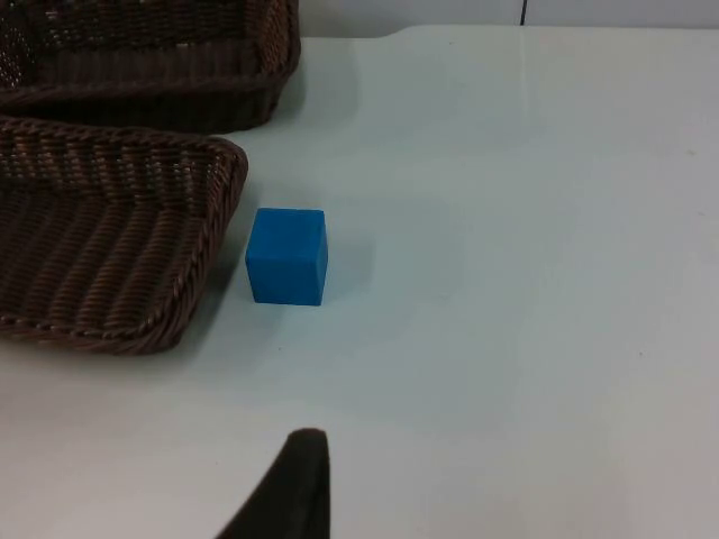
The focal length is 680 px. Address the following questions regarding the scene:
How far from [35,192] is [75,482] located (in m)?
0.262

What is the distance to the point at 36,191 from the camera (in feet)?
1.851

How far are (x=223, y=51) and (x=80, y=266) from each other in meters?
0.286

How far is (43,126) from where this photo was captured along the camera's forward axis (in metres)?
0.539

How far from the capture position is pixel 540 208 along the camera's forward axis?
0.548 m

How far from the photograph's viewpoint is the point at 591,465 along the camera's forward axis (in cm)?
40.9

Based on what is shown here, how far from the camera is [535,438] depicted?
422mm

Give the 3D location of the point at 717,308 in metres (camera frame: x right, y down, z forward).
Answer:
(0.248, 0.013, 0.478)

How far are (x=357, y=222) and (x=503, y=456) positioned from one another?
8.72 inches

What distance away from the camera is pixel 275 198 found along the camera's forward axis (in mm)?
569

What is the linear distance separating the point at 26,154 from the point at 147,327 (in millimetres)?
234

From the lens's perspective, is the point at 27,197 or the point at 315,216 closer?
the point at 315,216

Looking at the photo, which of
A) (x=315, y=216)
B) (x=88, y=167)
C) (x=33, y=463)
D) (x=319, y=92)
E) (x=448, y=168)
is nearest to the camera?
(x=33, y=463)

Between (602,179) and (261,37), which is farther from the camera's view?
(261,37)

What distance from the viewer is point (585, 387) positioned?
0.442 m

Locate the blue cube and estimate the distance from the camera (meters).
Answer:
[288,255], 0.461 meters

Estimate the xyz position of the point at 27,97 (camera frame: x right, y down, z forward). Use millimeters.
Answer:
(-263, -153, 551)

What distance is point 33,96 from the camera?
0.550m
